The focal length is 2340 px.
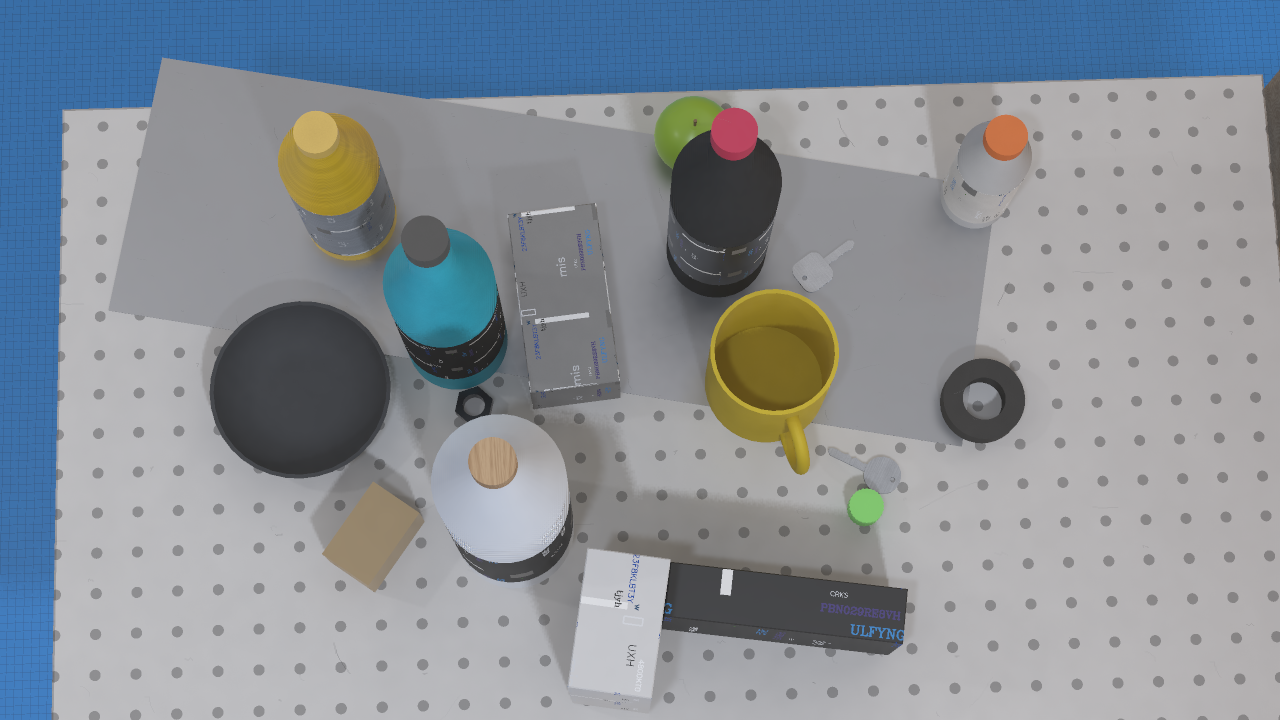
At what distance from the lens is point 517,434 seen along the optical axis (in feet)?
4.891

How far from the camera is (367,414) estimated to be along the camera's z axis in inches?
68.68

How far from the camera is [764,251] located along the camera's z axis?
1.715 meters

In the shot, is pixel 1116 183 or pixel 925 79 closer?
pixel 1116 183

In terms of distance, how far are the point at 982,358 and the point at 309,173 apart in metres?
0.519

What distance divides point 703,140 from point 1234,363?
0.474 metres

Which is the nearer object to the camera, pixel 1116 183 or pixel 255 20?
pixel 1116 183

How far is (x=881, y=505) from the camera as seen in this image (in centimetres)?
172.8

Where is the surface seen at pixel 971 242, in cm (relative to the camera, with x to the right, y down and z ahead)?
(25.3, -9.0, 178.8)

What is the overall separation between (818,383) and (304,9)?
112.0cm

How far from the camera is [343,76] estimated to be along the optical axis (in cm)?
264.8

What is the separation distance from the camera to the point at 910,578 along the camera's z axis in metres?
1.736

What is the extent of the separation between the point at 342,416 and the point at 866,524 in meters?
0.399

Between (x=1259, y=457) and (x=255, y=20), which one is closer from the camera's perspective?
(x=1259, y=457)

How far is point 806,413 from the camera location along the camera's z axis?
167.9cm

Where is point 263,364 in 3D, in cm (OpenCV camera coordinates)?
(-28.3, 0.3, 175.9)

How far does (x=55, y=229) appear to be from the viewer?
260.8 centimetres
